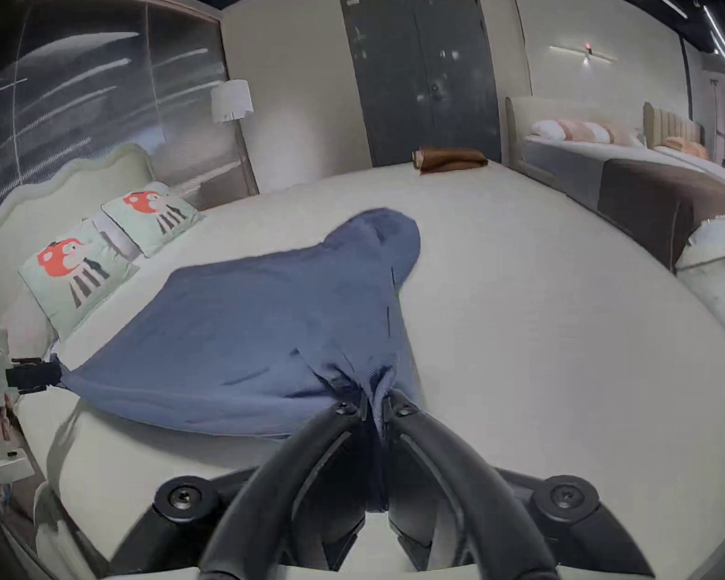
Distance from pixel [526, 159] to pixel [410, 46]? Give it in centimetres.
168.2
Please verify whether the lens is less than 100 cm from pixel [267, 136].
Nope
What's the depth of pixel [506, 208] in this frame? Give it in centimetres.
51.8
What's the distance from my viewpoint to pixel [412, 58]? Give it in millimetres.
1954
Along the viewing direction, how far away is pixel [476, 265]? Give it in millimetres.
359
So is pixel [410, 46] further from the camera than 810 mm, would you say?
Yep
